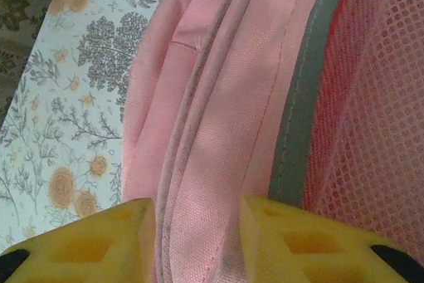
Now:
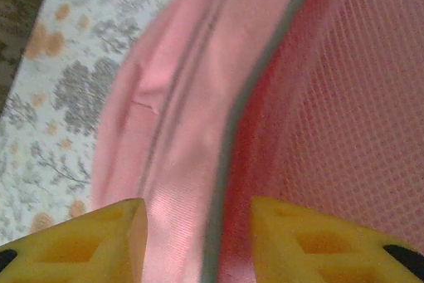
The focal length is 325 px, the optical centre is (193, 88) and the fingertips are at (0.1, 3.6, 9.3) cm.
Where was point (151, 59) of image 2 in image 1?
out of view
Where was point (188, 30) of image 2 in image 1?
out of view
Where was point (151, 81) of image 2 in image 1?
[193, 20]
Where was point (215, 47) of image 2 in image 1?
out of view
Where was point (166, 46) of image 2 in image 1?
out of view
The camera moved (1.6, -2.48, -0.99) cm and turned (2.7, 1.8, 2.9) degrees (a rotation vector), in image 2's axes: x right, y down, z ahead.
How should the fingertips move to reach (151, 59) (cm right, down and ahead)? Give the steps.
Same point in image 1: out of view, so can't triangulate
Depth ≈ 19.2 cm
Right of the camera = (x - centre x) × depth / focal length = (151 - 193) × 19.2 / 325 = -2.5 cm
Down from the camera = (y - centre y) × depth / focal length = (59 - 88) × 19.2 / 325 = -1.7 cm
From the fingertips = (right, down, depth) - fingertips = (-2.5, -1.7, 19.2) - (0.1, 3.6, 9.3) = (-2.6, -5.3, 9.9) cm
Between the fingers? no
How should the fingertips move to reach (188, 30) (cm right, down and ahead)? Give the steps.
Same point in image 1: out of view, so can't triangulate
Depth ≈ 18.4 cm
Right of the camera = (x - centre x) × depth / focal length = (188 - 193) × 18.4 / 325 = -0.3 cm
Down from the camera = (y - centre y) × depth / focal length = (30 - 88) × 18.4 / 325 = -3.3 cm
From the fingertips = (right, down, depth) - fingertips = (-0.3, -3.3, 18.4) - (0.1, 3.6, 9.3) = (-0.4, -6.9, 9.1) cm
Between the fingers? no
